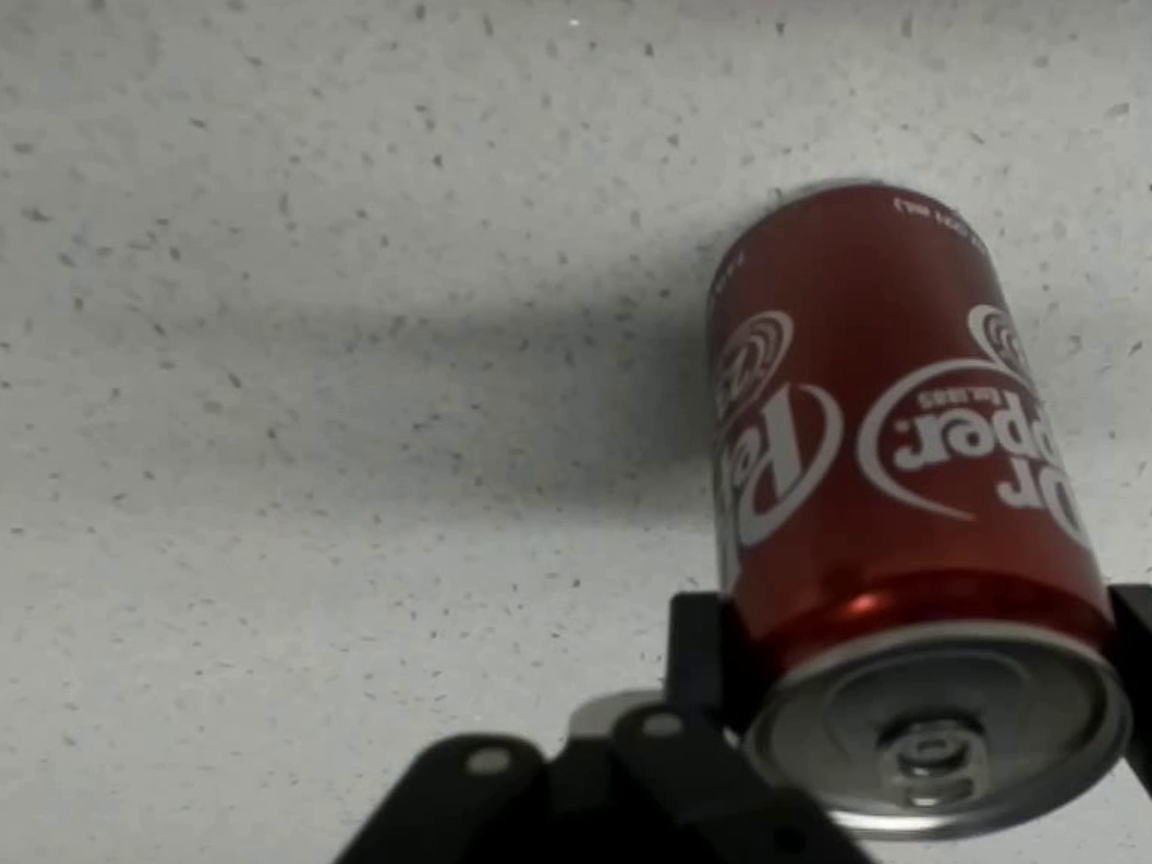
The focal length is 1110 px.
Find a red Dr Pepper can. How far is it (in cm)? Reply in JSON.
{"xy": [914, 585], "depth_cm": 14.1}
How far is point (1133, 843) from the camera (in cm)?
39.8
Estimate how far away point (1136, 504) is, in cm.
27.0
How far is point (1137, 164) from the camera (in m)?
0.20
